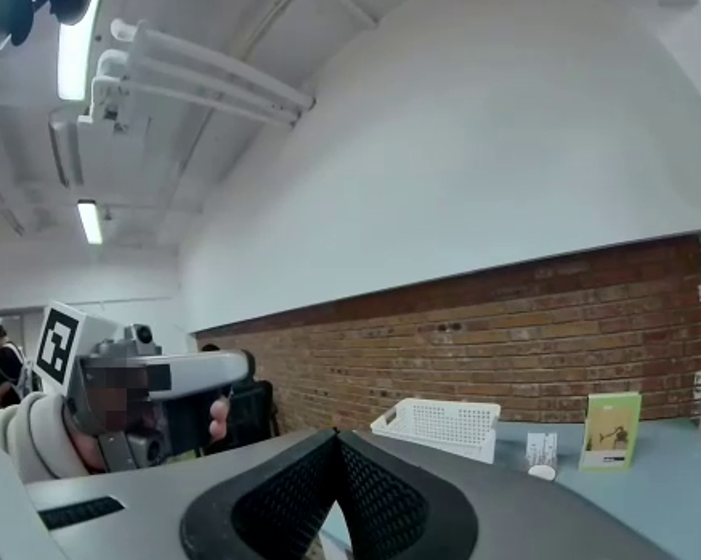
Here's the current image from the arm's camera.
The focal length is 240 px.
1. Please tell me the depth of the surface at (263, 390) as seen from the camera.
Maybe 1.218 meters.
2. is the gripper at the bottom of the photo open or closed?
it looks closed or nearly so, with the tips of its two black fingers meeting.
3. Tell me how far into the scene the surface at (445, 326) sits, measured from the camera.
It's 1.088 meters away.
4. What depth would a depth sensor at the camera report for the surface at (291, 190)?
That's 1.642 meters.
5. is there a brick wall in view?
yes, there's a brick wall behind the table.
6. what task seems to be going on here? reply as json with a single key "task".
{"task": "using a hand-held gripper around a table, possibly to put items into the white basket"}
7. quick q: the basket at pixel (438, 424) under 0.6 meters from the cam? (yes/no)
no
